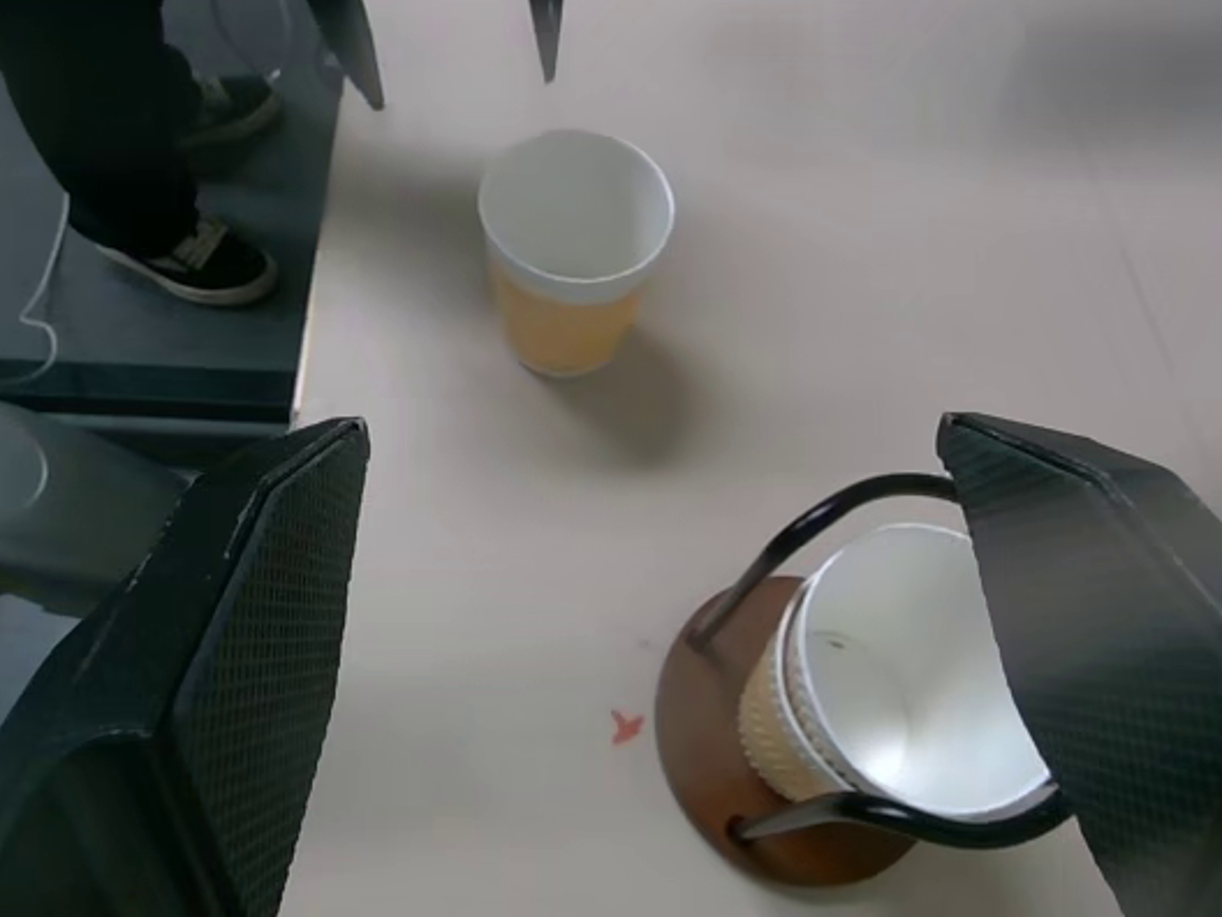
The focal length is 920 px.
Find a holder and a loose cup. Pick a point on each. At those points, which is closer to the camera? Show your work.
Holder: at (718, 730), depth ≈ 31.4 cm
Loose cup: at (572, 248), depth ≈ 38.7 cm
Comparison: 31.4 < 38.7
Answer: holder
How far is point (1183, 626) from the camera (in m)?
0.07
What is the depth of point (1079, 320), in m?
0.42
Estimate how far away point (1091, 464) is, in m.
0.08
